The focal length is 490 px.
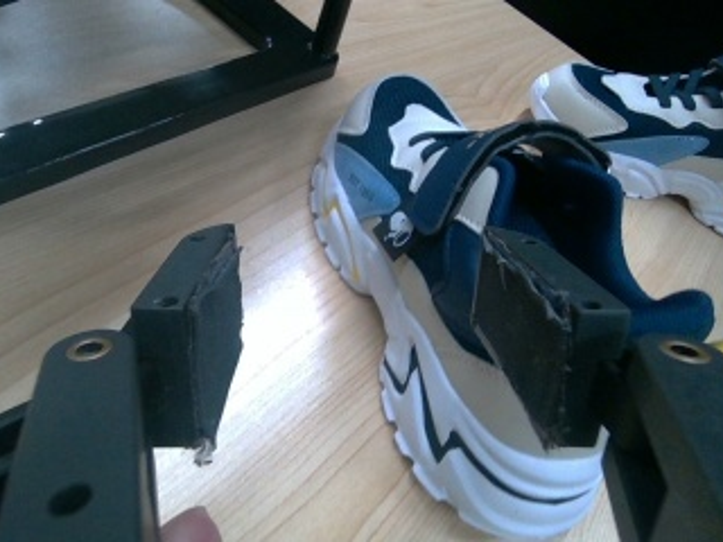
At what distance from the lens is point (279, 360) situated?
199 mm

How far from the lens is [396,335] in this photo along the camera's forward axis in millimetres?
202

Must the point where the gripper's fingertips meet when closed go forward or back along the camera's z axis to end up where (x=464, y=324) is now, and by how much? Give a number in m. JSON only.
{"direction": "forward", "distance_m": 0.052}

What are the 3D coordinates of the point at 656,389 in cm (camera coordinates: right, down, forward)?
(3.8, 1.6, 6.7)

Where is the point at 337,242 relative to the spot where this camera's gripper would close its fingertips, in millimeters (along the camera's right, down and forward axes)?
(-13, -15, 118)

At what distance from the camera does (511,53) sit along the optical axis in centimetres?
44.1

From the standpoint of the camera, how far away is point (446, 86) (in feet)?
1.214

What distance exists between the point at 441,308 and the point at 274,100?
0.187 meters

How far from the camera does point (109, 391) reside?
6.1 cm

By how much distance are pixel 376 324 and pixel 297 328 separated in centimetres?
3.8

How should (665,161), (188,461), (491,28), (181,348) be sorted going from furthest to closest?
(491,28) → (665,161) → (188,461) → (181,348)

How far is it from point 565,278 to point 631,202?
0.321m

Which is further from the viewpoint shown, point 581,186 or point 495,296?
point 581,186

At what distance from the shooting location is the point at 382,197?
0.676ft

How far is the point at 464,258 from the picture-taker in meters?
0.162

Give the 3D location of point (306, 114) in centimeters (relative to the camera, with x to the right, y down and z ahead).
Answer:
(-3.4, -9.5, 29.6)

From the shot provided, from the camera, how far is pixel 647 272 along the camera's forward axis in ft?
1.051

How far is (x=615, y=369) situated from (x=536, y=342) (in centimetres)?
1.3

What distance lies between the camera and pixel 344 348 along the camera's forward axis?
0.698 ft

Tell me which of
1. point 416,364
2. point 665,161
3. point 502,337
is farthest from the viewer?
point 665,161

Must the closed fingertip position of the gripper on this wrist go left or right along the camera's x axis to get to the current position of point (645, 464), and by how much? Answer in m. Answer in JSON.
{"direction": "right", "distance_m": 0.038}

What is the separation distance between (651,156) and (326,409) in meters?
0.288

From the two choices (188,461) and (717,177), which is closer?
(188,461)

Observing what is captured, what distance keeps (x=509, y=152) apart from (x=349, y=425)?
4.76 inches

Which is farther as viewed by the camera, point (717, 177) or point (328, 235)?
point (717, 177)

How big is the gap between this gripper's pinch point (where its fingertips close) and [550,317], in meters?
0.041

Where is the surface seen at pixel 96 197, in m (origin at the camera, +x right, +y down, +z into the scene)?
(-0.120, -0.033, 0.212)
